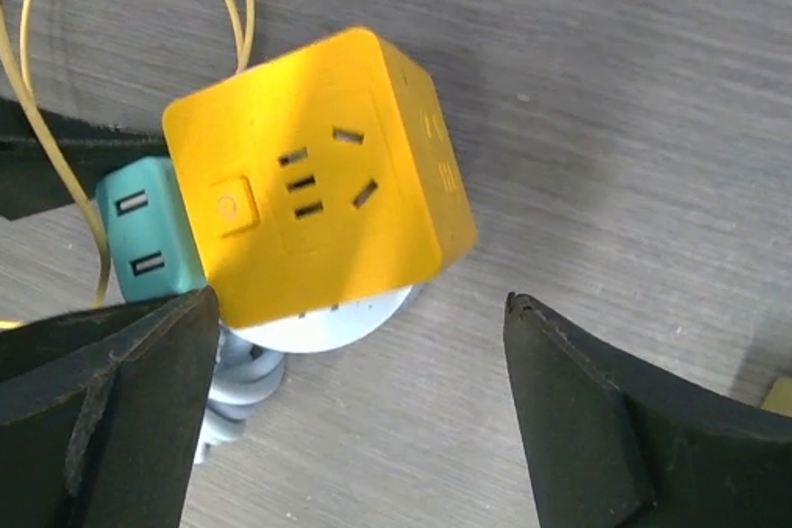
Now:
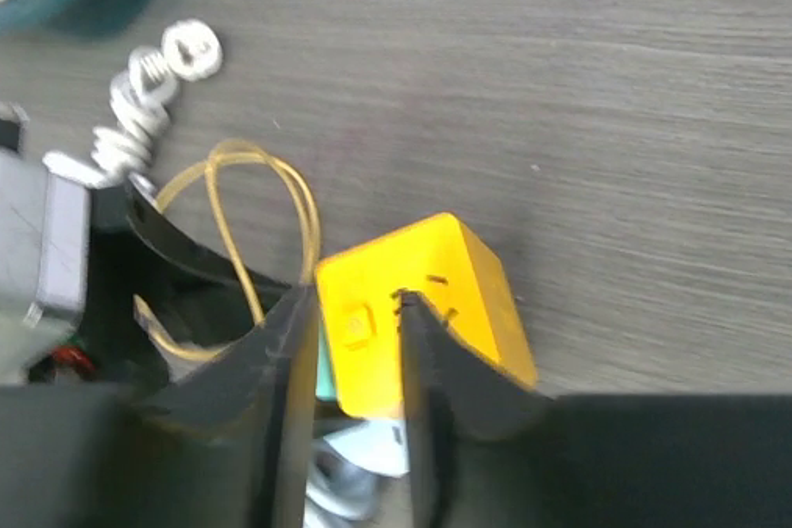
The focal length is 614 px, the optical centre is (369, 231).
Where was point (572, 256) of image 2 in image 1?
[606, 40]
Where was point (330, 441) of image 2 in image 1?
hidden
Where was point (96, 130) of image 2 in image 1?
out of view
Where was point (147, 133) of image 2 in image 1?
out of view
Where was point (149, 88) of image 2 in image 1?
out of view
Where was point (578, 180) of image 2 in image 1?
out of view
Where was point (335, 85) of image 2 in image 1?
out of view
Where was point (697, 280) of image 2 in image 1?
[780, 81]
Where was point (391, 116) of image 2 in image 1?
out of view
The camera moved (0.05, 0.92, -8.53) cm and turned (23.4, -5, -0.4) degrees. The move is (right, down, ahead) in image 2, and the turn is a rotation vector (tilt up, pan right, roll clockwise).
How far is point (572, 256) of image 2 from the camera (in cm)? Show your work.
Same point in image 1: (606, 40)
Lens distortion: small
With the camera's turn undone = (606, 40) rotated by (-23.4, 5, 0.4) degrees = (660, 297)
Disparity in x = 660 - 572 = 88 px
Pixels from centre = 660 - 369 = 291 px
Depth = (focal length * move right - pixels from centre * move ahead) / disparity = (614 * 0.05 - 291 * (-8.53)) / 88 = (30.7 - (-2482.23)) / 88 = 2512.93 / 88 = 28.6 cm
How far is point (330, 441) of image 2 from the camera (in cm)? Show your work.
Same point in image 1: hidden, so can't triangulate
Depth ≈ 27.1 cm
